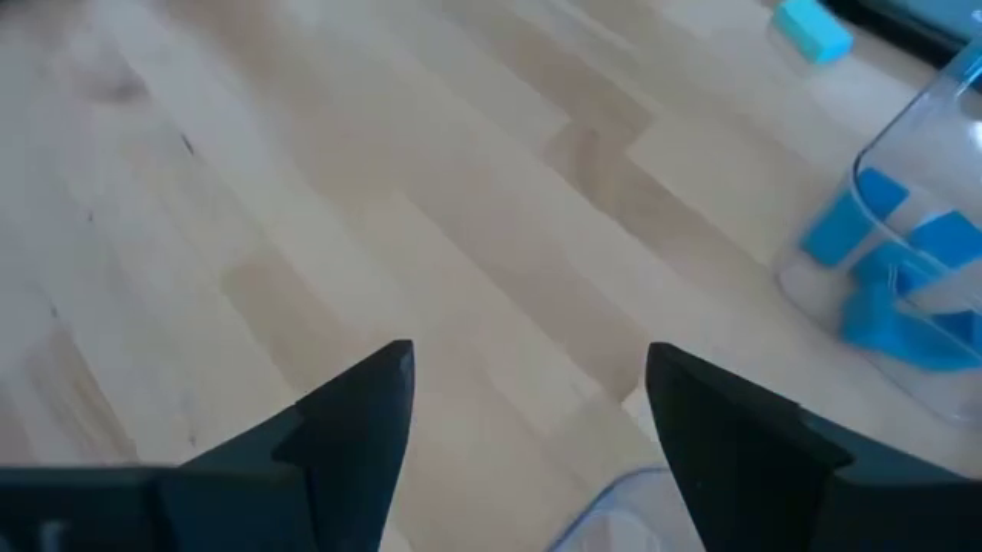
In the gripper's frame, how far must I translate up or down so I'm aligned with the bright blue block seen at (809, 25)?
up by 10.7 centimeters
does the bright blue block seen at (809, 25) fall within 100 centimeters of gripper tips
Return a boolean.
true
